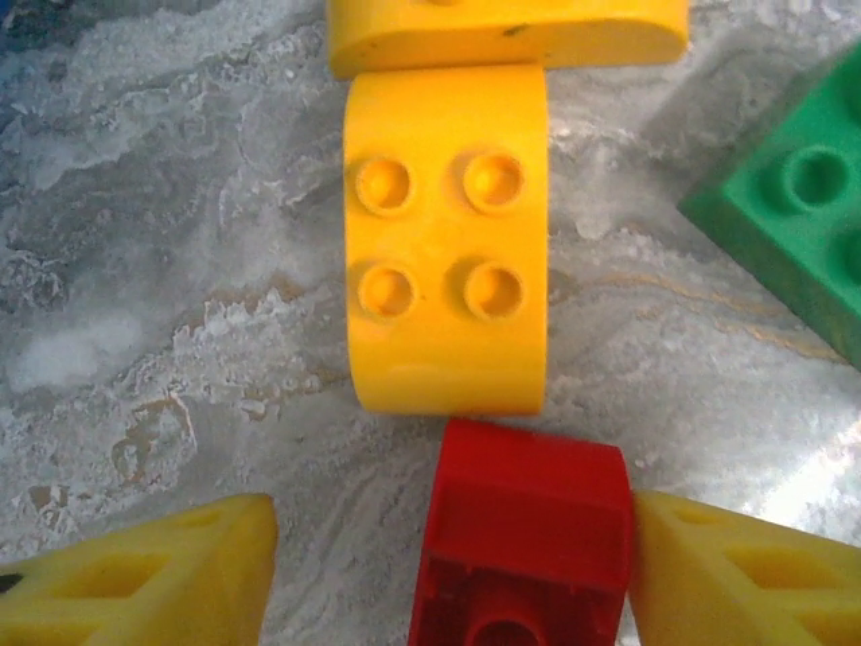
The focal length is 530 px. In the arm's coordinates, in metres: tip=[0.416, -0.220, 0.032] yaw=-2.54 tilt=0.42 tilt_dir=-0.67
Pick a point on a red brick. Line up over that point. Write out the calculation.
Red brick: pixel (525, 539)
Spot straight below the gripper: (444, 522)
Error right in the image ≈ 0.014 m
Error up in the image ≈ 0.000 m
Image right, in the arm's axes = (cos(yaw), sin(yaw)) = (cos(-2.54), sin(-2.54)) = (-0.824, -0.566)
Image up, in the arm's axes = (-sin(yaw), cos(yaw)) = (0.566, -0.824)
Move = error right × image right + error up × image up = 0.014 × (-0.824, -0.566) + 0.000 × (0.566, -0.824) = (-0.012, -0.008) m
New position = tip + move = (0.416, -0.220) + (-0.012, -0.008) = (0.404, -0.228) m
Distance to move = √((-0.012)² + (-0.008)²) = 0.014 m
Lined up already (within 0.02 m)? 0.014 < 0.02, so yes
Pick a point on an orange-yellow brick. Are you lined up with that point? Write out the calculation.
Orange-yellow brick: pixel (447, 242)
Spot straight below the gripper: (444, 522)
Error right in the image ≈ 0.003 m
Error up in the image ≈ 0.048 m
Image right, in the arm's axes = (cos(yaw), sin(yaw)) = (cos(-2.54), sin(-2.54)) = (-0.824, -0.566)
Image up, in the arm's axes = (-sin(yaw), cos(yaw)) = (0.566, -0.824)
Move = error right × image right + error up × image up = 0.003 × (-0.824, -0.566) + 0.048 × (0.566, -0.824) = (0.025, -0.041) m
New position = tip + move = (0.416, -0.220) + (0.025, -0.041) = (0.441, -0.261) m
Distance to move = √(0.025² + (-0.041)²) = 0.048 m
Lined up (within 0.02 m)? 0.048 ≥ 0.02, so no
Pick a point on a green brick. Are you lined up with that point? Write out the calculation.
Green brick: pixel (794, 216)
Spot straight below the gripper: (444, 522)
Error right in the image ≈ 0.053 m
Error up in the image ≈ 0.051 m
Image right, in the arm's axes = (cos(yaw), sin(yaw)) = (cos(-2.54), sin(-2.54)) = (-0.824, -0.566)
Image up, in the arm's axes = (-sin(yaw), cos(yaw)) = (0.566, -0.824)
Move = error right × image right + error up × image up = 0.053 × (-0.824, -0.566) + 0.051 × (0.566, -0.824) = (-0.015, -0.072) m
New position = tip + move = (0.416, -0.220) + (-0.015, -0.072) = (0.401, -0.292) m
Distance to move = √((-0.015)² + (-0.072)²) = 0.074 m
Lined up (within 0.02 m)? 0.074 ≥ 0.02, so no
